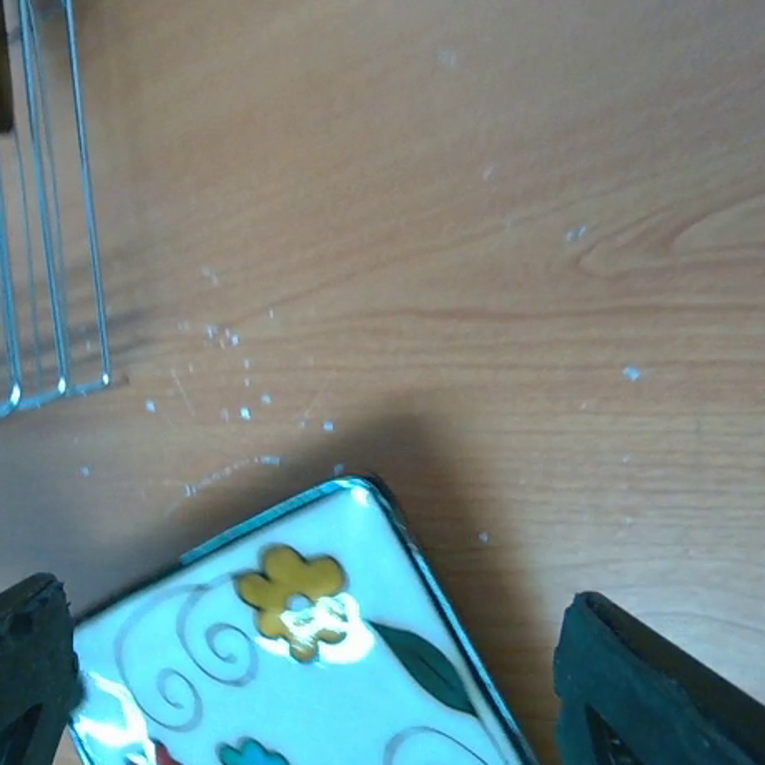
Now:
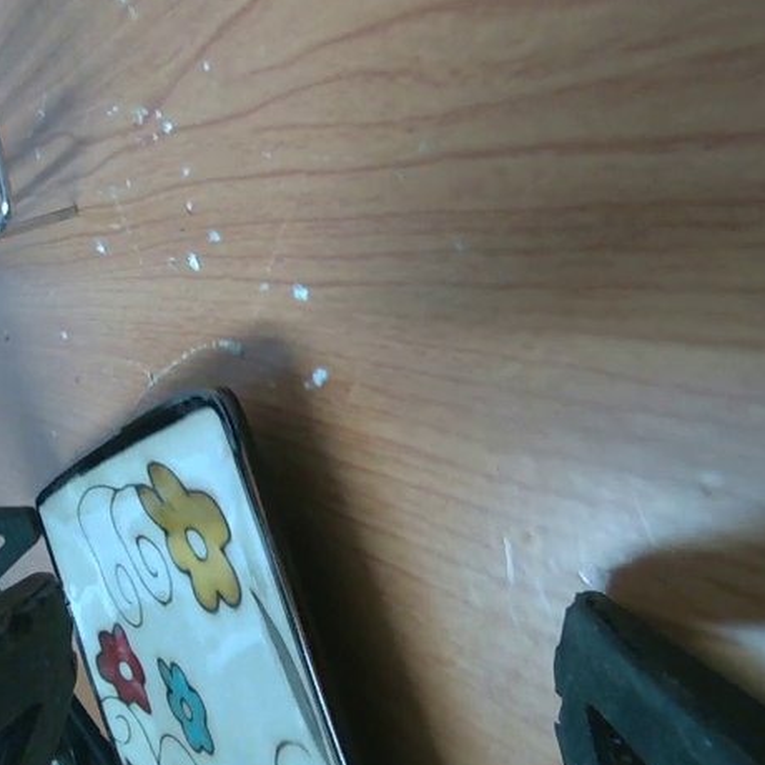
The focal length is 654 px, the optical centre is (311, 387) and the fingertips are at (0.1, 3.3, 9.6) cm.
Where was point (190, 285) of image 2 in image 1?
[240, 426]
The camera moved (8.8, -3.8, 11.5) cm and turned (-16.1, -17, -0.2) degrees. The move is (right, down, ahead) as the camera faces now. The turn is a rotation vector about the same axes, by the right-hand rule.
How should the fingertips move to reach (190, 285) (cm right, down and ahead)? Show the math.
Same point in image 1: (240, 426)
Lens distortion: small
Without the rotation = (240, 426) rotated by (16.1, 17, 0.2) degrees = (438, 238)
Disparity in x = 438 - 190 = 248 px
Pixels from centre = 438 - 311 = 127 px
Depth = (focal length · move right - pixels from centre · move ahead) / disparity = (654 · 8.8 - 127 · 11.5) / 248 = (5755.2 - 1460.5) / 248 = 4294.7 / 248 = 17.3 cm
Right of the camera = (x - centre x) · depth / focal length = (190 - 311) · 17.3 / 654 = -3.2 cm
Down from the camera = (y - centre y) · depth / focal length = (285 - 387) · 17.3 / 654 = -2.7 cm
From the fingertips = (right, down, depth) - fingertips = (-3.2, -2.7, 17.3) - (0.1, 3.3, 9.6) = (-3.3, -6.0, 7.7) cm
Is that point where the fingertips would close? no
